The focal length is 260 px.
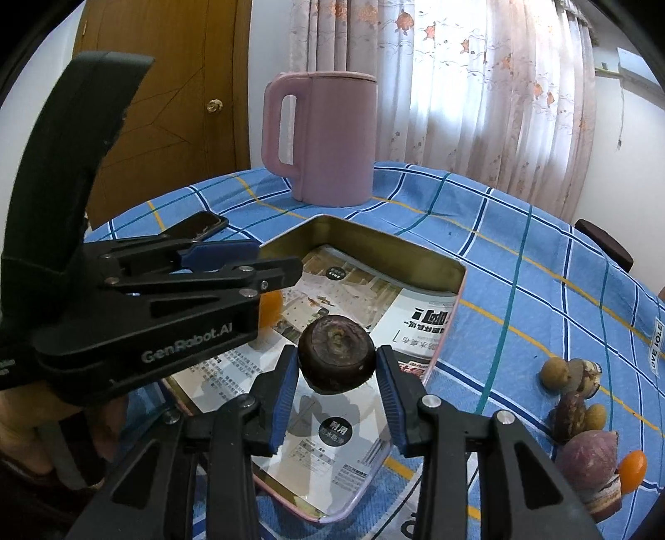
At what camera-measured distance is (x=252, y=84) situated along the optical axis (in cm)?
72.4

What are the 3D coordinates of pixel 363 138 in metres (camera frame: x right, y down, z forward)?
(0.043, -0.221, 0.335)

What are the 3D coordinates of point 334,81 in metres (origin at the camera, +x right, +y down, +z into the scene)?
(-0.001, -0.282, 0.267)

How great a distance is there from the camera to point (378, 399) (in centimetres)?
14.5

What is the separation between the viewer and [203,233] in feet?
0.958

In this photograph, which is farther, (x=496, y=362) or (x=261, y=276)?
(x=496, y=362)

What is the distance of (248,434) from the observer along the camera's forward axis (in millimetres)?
64

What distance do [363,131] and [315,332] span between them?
0.329m

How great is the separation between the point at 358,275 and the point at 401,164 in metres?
0.308

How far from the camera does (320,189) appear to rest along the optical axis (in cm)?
37.1

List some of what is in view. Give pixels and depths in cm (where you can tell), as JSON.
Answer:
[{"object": "open tin box", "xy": [453, 287]}, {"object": "dark brown wrinkly fruit", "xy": [338, 359], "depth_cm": 11.1}]

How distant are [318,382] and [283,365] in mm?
21

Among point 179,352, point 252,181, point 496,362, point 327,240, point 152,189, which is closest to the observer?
point 179,352

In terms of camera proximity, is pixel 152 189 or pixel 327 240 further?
pixel 152 189

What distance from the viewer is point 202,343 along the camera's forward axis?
0.070m

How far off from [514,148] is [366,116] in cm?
131.1

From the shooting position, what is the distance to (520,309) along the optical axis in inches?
8.32

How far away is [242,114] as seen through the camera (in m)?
0.796
